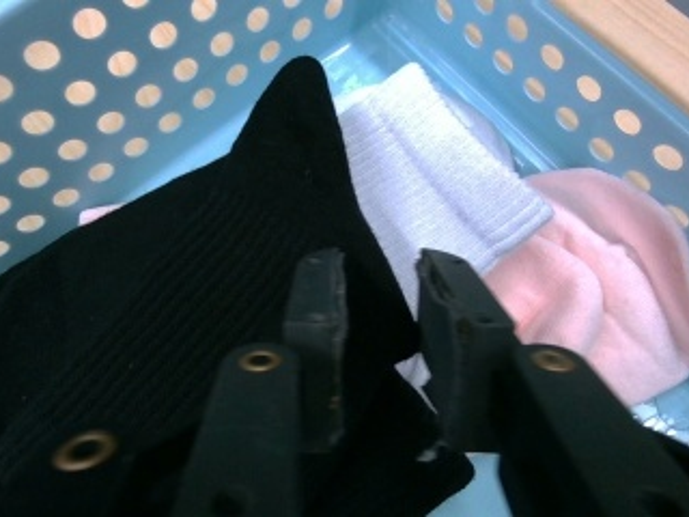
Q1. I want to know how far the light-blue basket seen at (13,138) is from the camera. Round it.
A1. ~0.13 meters

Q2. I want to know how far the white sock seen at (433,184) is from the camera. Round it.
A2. ~0.14 meters

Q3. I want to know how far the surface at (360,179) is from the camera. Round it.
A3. ~0.15 meters

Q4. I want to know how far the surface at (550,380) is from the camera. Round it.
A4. ~0.07 meters

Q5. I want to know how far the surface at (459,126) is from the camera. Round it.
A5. ~0.14 meters

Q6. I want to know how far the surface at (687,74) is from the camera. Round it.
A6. ~0.18 meters

